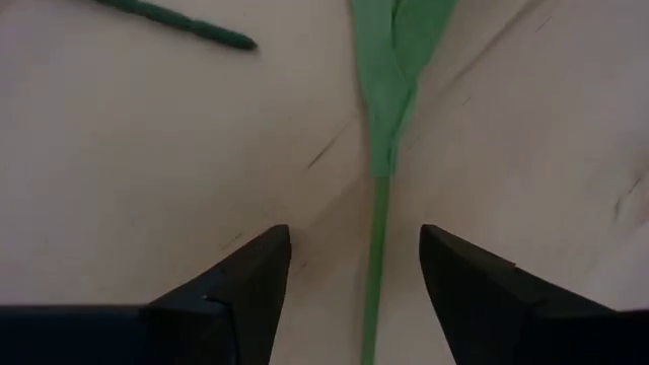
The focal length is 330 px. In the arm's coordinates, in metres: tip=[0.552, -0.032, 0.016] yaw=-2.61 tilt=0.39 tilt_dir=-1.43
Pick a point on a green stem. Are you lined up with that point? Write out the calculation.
Green stem: pixel (377, 243)
Going straight down, the gripper lands at: (355, 241)
Gap right in the picture ≈ 0.008 m
Gap up in the picture ≈ -0.001 m
Picture right, in the arm's axes = (cos(yaw), sin(yaw)) = (cos(-2.61), sin(-2.61)) = (-0.862, -0.507)
Picture up, in the arm's axes = (-sin(yaw), cos(yaw)) = (0.507, -0.862)
Move = gap right × picture right + gap up × picture up = 0.008 × (-0.862, -0.507) + (-0.001) × (0.507, -0.862) = (-0.007, -0.003) m
Target = tip + move = (0.552, -0.032) + (-0.007, -0.003) = (0.545, -0.035) m
Distance to move = √((-0.007)² + (-0.003)²) = 0.008 m
Lined up (within 0.02 m)? 0.008 < 0.02, so yes
